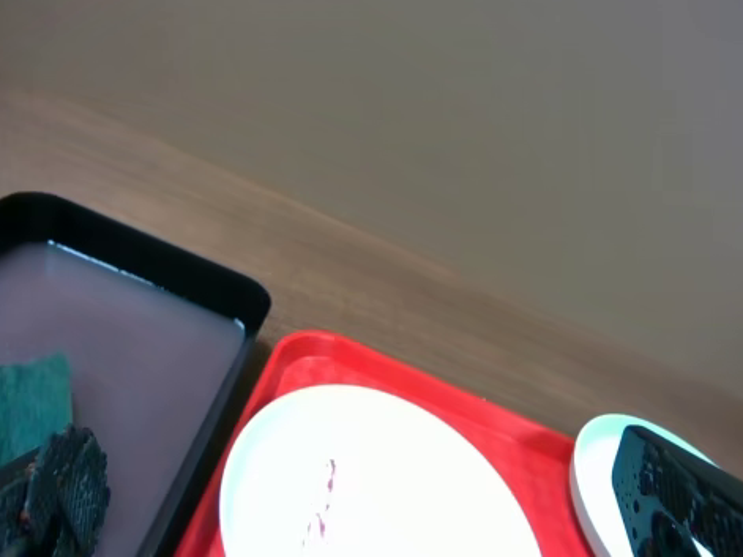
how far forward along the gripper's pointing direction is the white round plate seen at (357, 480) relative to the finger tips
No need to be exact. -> 15 centimetres
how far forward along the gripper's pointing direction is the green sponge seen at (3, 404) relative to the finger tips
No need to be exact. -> 11 centimetres
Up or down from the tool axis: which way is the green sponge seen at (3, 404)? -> down
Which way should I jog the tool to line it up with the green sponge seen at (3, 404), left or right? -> left
